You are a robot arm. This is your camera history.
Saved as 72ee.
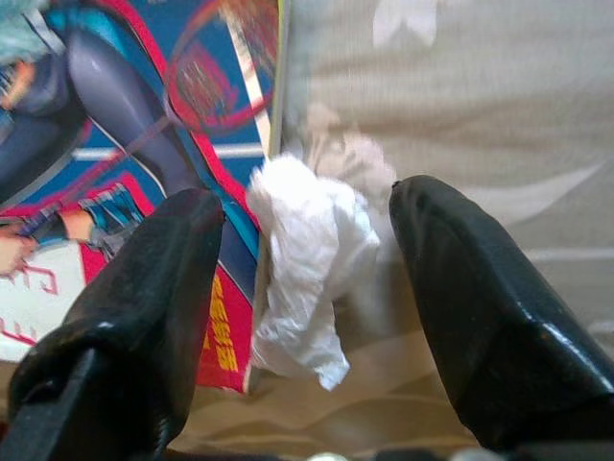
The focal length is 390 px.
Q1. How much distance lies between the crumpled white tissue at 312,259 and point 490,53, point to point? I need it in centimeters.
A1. The crumpled white tissue at 312,259 and point 490,53 are 7.0 cm apart.

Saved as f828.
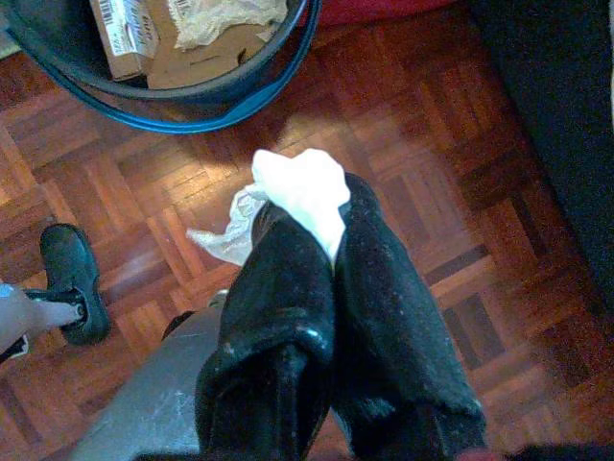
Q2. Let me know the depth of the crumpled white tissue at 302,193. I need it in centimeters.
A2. Relative to the camera, the crumpled white tissue at 302,193 sits at a depth of 6.7 cm.

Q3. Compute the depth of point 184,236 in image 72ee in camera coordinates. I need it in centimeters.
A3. Seen from the camera, point 184,236 in image 72ee lies at a depth of 6.9 cm.

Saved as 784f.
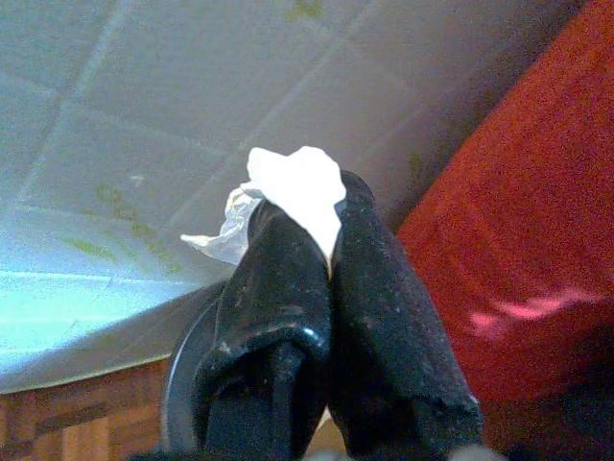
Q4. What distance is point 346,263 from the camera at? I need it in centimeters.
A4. Measured from the camera, point 346,263 is 6.2 cm away.

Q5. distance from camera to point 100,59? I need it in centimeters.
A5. The distance from the camera to point 100,59 is 19.5 cm.

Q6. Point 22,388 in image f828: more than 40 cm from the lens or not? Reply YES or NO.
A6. YES

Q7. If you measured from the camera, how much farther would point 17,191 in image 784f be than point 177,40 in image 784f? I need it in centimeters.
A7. The extra depth of point 17,191 in image 784f over point 177,40 in image 784f is 6.3 cm.

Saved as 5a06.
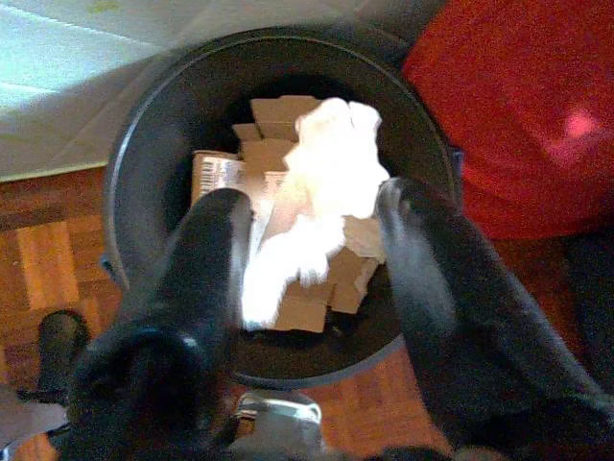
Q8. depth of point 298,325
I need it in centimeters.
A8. Relative to the camera, point 298,325 sits at a depth of 41.2 cm.

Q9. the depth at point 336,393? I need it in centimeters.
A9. In camera coordinates, point 336,393 has a depth of 58.8 cm.

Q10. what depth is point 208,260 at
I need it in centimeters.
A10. From where the picture was taken, point 208,260 is about 6.6 cm away.

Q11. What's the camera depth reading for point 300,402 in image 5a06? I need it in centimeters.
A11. The image puts point 300,402 in image 5a06 at a depth of 29.3 cm.

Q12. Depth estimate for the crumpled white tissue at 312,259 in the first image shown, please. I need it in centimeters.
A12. The image puts the crumpled white tissue at 312,259 in the first image shown at a depth of 8.6 cm.

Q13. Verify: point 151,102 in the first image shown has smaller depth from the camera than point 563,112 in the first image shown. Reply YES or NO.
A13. NO

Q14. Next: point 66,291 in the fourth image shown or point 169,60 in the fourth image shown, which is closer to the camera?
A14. In the comparison between point 66,291 in the fourth image shown and point 169,60 in the fourth image shown, the closer to the camera is point 169,60 in the fourth image shown.

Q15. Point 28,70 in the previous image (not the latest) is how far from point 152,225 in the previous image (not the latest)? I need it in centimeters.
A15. Point 28,70 in the previous image (not the latest) lies at a distance from point 152,225 in the previous image (not the latest) of about 17.3 cm.

